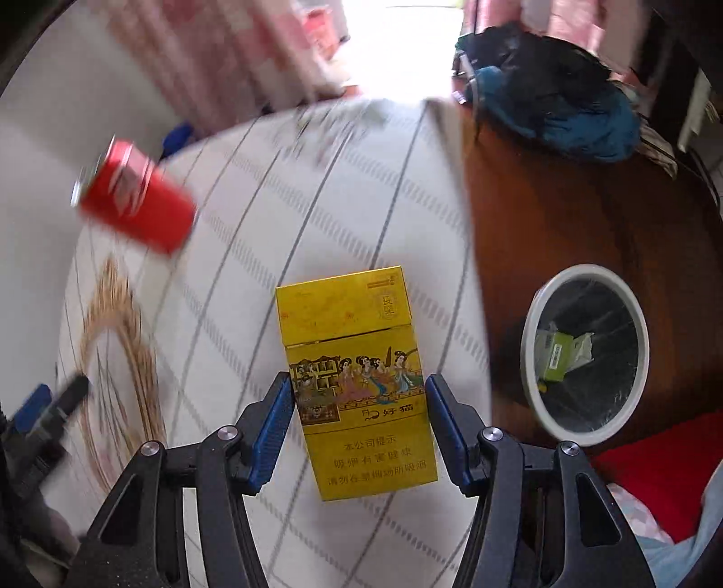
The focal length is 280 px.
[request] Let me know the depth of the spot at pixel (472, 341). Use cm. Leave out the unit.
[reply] 16.7
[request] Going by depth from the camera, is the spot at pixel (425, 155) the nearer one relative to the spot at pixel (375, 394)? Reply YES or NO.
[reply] NO
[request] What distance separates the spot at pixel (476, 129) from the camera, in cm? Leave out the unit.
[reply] 64.7
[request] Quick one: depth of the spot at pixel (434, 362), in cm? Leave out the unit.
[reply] 16.8
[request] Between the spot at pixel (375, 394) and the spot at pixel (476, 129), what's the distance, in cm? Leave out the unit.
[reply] 84.3
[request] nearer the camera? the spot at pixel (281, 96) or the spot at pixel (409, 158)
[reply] spot at pixel (409, 158)
